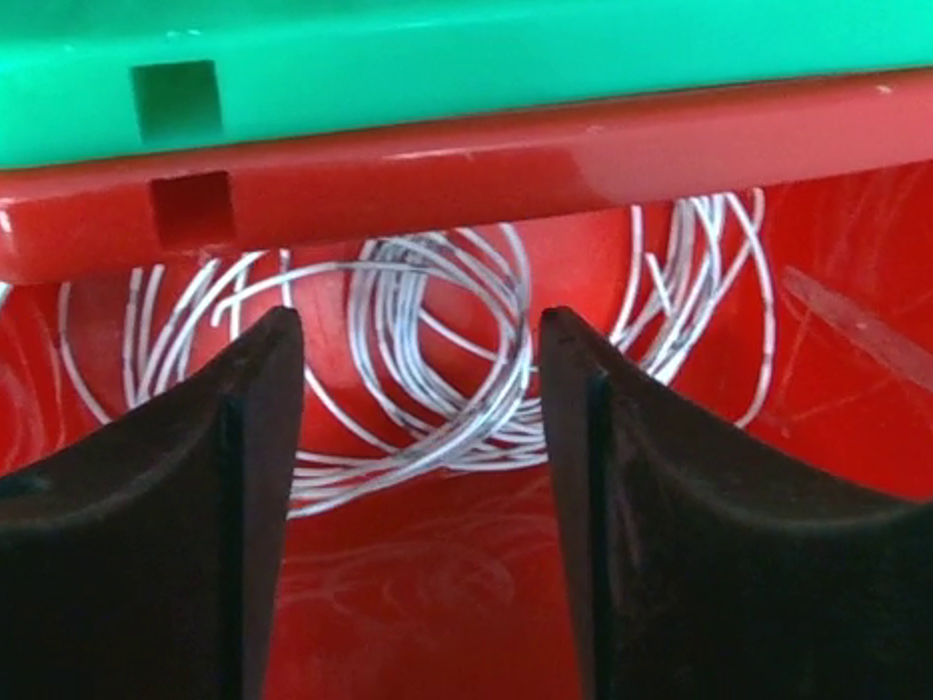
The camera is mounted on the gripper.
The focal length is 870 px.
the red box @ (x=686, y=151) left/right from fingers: 2.7 cm to the right
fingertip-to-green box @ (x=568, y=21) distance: 8.0 cm
